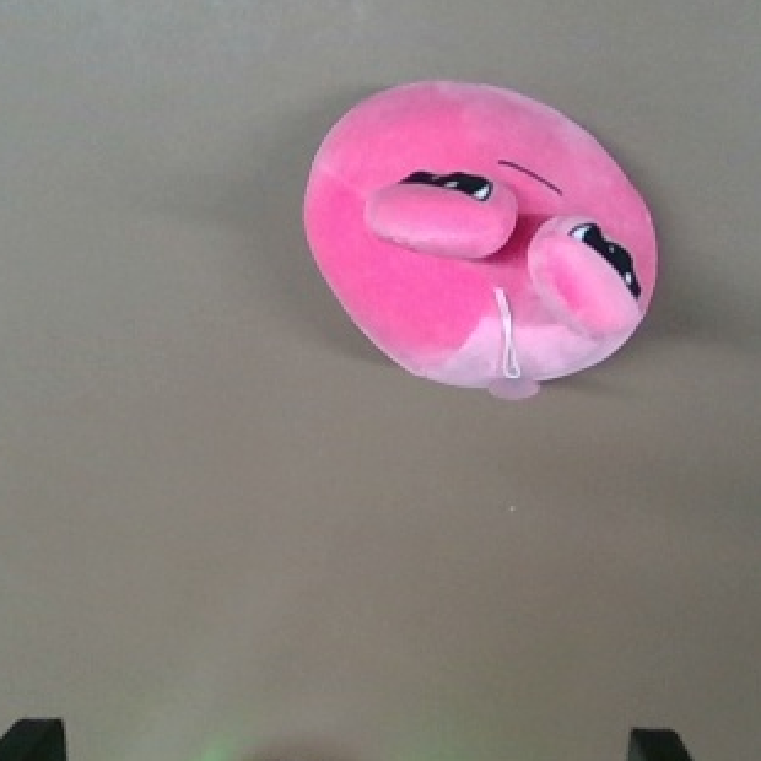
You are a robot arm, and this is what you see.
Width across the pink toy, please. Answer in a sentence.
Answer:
The width across the pink toy works out to 17.7 centimeters.
